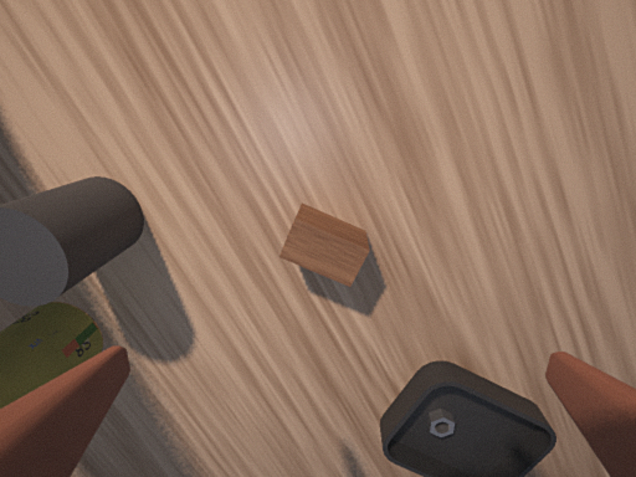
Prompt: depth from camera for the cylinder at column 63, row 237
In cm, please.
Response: About 16.3 cm.

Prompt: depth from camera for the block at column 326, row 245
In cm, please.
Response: About 19.2 cm.

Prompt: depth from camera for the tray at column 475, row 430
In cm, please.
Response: About 26.7 cm.

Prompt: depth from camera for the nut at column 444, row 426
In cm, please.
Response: About 26.2 cm.

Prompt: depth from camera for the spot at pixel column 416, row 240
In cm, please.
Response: About 22.2 cm.

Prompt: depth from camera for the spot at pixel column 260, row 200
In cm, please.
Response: About 21.8 cm.

